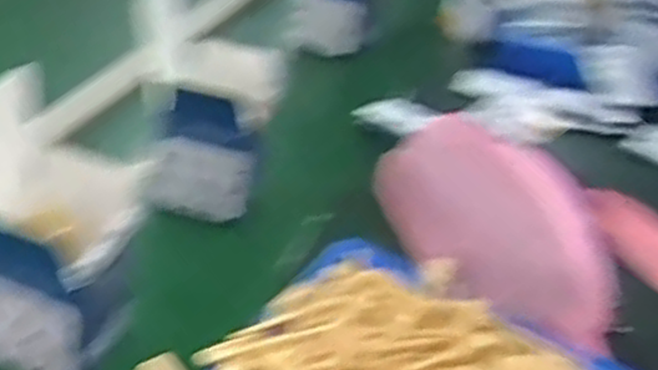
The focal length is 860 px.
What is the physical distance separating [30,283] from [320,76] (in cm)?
58.3

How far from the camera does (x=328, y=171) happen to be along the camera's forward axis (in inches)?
40.83

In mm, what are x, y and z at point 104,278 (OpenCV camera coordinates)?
(-137, 58, 512)

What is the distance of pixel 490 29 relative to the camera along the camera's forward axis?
3.371 feet

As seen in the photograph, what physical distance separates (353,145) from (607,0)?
0.315 meters

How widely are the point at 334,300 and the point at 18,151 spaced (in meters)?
0.228

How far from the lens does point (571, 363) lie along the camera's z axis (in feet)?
1.945

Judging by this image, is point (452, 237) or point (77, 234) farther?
point (452, 237)

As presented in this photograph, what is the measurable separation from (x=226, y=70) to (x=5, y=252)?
0.974ft

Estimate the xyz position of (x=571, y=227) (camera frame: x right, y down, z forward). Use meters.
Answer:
(0.172, 0.031, 0.690)

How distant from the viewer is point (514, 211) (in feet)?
2.283

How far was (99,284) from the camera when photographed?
506mm

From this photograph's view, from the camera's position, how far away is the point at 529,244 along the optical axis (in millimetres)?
702

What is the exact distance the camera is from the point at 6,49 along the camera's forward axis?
45.41 inches

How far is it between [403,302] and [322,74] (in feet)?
1.547

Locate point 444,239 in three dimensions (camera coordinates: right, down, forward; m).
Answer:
(0.089, 0.045, 0.742)

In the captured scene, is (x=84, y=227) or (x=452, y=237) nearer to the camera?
(x=84, y=227)

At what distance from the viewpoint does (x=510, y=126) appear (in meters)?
0.981

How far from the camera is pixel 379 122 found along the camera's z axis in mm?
867

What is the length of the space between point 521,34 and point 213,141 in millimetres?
475
